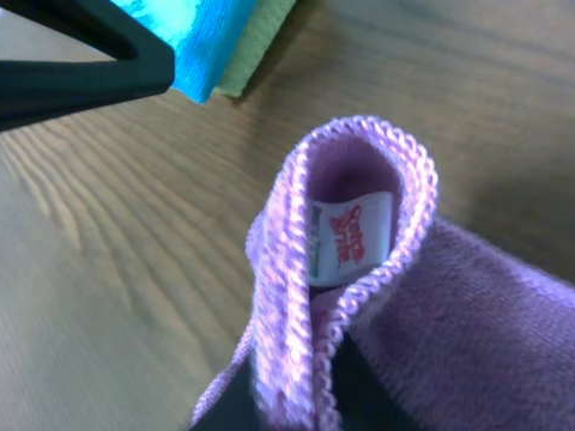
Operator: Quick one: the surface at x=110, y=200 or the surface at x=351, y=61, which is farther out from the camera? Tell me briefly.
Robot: That would be the surface at x=110, y=200.
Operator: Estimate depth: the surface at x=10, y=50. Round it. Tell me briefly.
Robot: It's roughly 49 centimeters from the lens.
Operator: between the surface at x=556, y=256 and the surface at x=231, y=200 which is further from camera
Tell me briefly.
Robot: The surface at x=231, y=200 is deeper.
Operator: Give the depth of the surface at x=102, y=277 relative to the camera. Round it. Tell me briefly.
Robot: The depth is 25 centimeters.
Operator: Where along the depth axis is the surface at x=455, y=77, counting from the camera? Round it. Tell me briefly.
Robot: Estimated at 18 centimeters.
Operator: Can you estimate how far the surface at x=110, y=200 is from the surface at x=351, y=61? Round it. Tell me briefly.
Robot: Around 18 centimeters, point to point.
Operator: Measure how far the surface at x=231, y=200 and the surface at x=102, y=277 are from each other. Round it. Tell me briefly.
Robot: Close to 10 centimeters.
